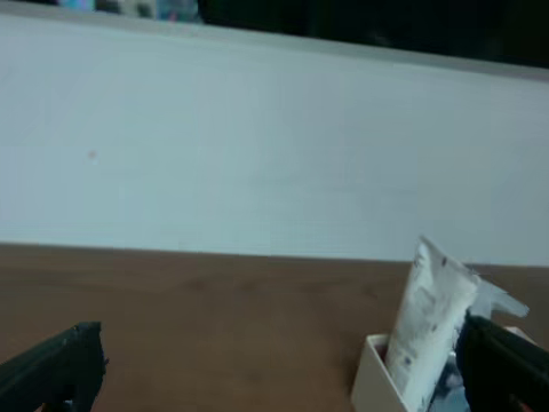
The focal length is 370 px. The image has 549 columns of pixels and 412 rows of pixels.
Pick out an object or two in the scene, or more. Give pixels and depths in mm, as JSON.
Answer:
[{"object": "box wall", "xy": [372, 372], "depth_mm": 364}, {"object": "pale wall", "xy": [248, 149], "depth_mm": 600}, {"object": "tube", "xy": [430, 321], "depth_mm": 311}]

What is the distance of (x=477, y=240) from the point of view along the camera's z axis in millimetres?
731

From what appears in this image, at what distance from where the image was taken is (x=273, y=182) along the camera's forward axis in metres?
0.629

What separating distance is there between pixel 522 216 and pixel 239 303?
576 mm

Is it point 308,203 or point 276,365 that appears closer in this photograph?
point 276,365

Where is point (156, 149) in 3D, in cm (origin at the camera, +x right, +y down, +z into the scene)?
(-18.6, -8.9, 58.2)

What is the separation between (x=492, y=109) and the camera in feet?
2.041

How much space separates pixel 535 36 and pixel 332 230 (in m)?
0.466

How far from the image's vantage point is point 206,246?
2.175 ft

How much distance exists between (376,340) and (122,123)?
46.2 cm

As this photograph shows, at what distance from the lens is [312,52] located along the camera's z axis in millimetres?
553

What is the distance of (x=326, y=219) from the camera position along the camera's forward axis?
670 mm

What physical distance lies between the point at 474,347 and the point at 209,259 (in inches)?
23.37

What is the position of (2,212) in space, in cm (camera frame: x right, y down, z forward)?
(-43.9, 1.0, 59.3)

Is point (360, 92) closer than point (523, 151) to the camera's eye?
Yes

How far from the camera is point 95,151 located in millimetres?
572

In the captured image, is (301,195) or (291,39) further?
(301,195)

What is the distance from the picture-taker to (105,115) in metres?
0.553
